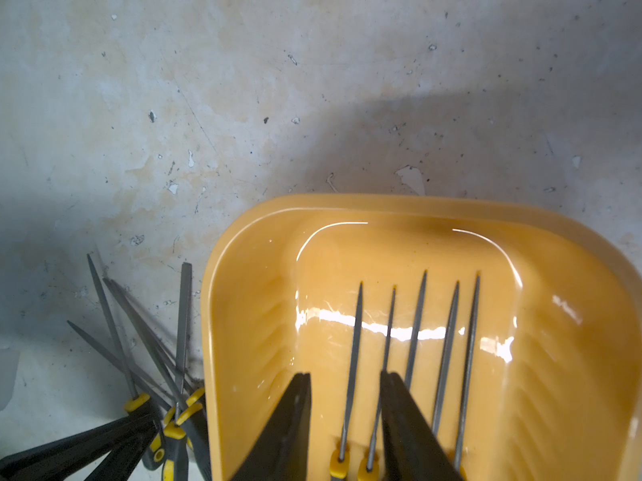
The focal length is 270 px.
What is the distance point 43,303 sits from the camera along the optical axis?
0.258 metres

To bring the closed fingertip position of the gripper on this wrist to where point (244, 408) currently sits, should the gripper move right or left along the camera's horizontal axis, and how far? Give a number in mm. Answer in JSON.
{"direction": "left", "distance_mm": 46}

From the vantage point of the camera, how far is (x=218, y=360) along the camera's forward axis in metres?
0.124

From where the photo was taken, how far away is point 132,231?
8.41 inches

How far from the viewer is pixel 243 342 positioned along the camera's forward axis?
14.2cm

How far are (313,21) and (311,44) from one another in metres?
0.011

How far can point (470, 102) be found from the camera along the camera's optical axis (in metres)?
0.134

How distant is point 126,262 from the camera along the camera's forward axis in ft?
0.727

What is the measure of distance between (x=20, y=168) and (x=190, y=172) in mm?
162

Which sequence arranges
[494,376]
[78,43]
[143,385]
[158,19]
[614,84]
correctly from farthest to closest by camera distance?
[143,385] → [78,43] → [158,19] → [494,376] → [614,84]

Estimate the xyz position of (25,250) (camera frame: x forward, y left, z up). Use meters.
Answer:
(0.251, 0.255, -0.008)

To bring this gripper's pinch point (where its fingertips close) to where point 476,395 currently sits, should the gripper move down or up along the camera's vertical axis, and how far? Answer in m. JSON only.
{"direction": "down", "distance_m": 0.039}

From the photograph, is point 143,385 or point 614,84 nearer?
point 614,84

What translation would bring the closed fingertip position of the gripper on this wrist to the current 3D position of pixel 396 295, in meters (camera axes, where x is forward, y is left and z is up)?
(0.065, -0.040, 0.018)

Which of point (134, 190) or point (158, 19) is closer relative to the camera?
point (158, 19)

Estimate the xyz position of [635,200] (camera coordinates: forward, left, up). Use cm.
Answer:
(12.2, -15.4, 1.8)

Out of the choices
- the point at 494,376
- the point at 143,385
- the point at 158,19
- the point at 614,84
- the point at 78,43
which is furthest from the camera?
the point at 143,385

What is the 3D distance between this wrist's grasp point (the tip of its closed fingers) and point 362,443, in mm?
123

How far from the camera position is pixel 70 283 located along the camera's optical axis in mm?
243

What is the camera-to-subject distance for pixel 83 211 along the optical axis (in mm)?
223

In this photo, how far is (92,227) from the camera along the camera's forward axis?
8.82 inches

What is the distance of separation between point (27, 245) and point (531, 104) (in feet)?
1.261

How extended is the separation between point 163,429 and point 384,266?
21.7cm

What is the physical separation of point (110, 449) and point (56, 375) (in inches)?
5.23

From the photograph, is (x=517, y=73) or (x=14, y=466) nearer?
(x=517, y=73)

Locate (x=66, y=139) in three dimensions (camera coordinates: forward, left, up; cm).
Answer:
(21.4, 19.1, 7.2)

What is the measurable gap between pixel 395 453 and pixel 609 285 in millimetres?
90
